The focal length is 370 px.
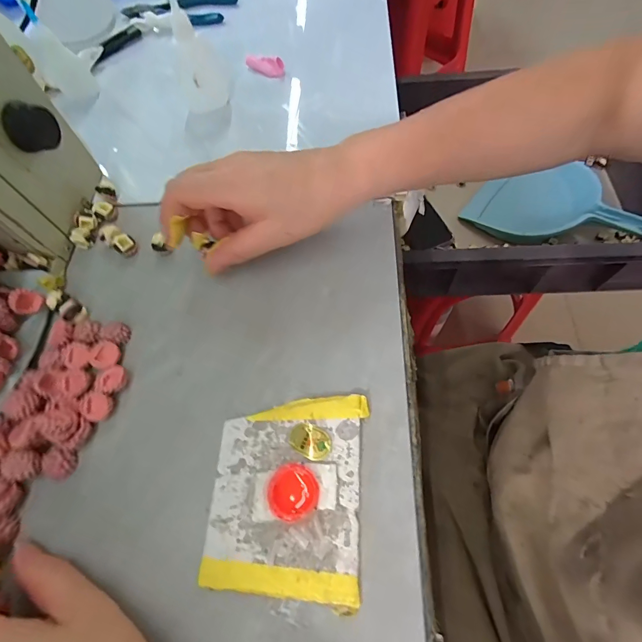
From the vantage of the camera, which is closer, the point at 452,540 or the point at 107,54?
the point at 452,540

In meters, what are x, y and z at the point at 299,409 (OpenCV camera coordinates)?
(-0.014, 0.059, 0.249)

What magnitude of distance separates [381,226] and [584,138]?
0.153 metres

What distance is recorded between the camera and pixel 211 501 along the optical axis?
0.230m

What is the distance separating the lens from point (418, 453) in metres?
0.243

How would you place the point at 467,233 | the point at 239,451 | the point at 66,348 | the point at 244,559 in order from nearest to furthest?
the point at 244,559, the point at 239,451, the point at 66,348, the point at 467,233

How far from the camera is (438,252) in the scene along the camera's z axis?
1.709 feet

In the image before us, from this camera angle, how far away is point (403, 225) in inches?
12.86

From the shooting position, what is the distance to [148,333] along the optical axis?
0.919 ft

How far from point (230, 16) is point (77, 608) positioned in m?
0.566

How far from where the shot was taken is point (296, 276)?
0.291 metres

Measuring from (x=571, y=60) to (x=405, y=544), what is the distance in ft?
1.087

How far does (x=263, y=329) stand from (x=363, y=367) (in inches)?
3.05

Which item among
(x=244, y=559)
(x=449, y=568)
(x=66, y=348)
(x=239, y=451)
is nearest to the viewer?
(x=244, y=559)

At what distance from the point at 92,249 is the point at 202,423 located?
0.610 ft

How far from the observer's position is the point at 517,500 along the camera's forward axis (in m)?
0.271

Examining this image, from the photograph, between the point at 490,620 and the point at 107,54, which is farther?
the point at 107,54

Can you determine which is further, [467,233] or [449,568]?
[467,233]

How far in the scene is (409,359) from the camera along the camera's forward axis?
271 millimetres

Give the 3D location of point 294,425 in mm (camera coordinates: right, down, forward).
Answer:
(-17, 69, 245)

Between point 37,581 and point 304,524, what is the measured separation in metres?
0.145

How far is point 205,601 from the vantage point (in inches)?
8.16

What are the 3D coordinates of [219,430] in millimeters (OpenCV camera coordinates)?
(-68, 73, 250)
